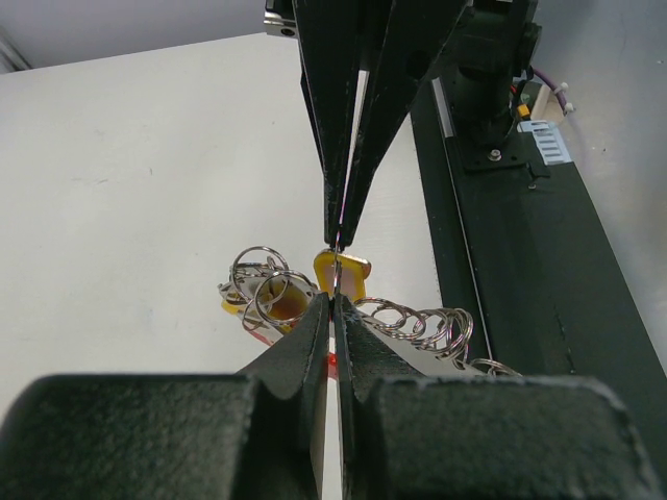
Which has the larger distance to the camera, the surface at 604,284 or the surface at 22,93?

The surface at 22,93.

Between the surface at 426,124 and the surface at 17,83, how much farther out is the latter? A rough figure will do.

18 centimeters.

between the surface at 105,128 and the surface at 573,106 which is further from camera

The surface at 105,128.

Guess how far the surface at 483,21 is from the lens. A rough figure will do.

38 centimeters.

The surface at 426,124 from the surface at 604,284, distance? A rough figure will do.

28 centimeters.

